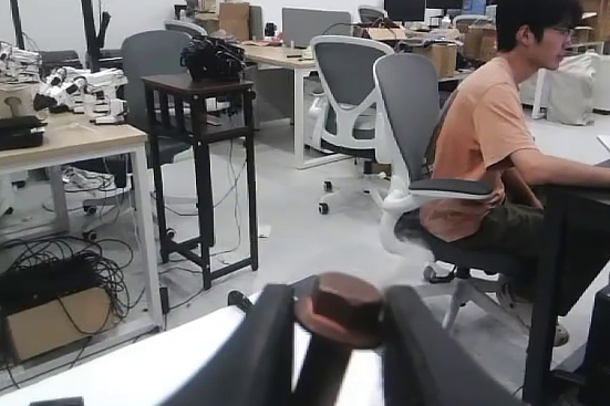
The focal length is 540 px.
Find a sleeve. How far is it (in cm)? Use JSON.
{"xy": [503, 133], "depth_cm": 149.4}
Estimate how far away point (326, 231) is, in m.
2.80
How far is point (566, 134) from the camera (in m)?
4.84
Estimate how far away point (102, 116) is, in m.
1.88
